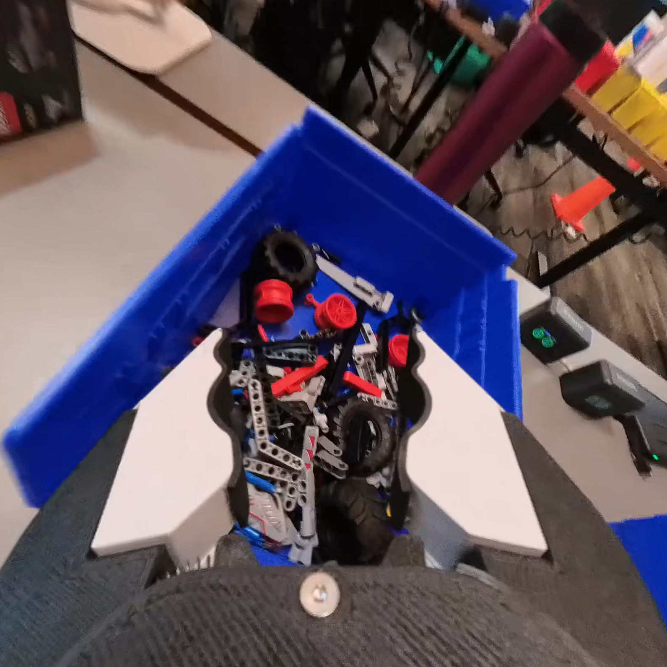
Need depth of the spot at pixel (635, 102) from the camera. 50.2 in
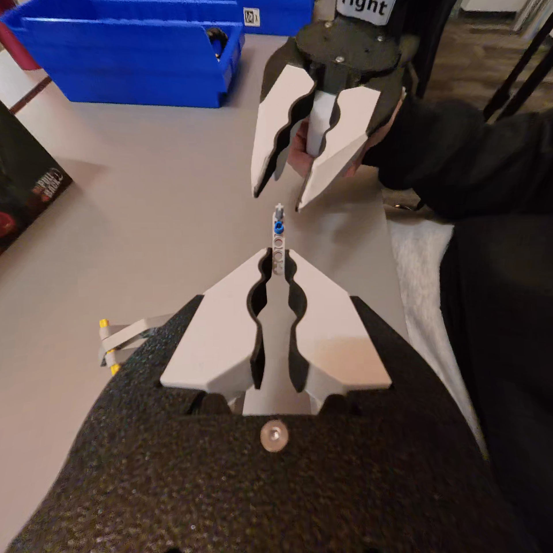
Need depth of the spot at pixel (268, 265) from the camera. 5.1 in
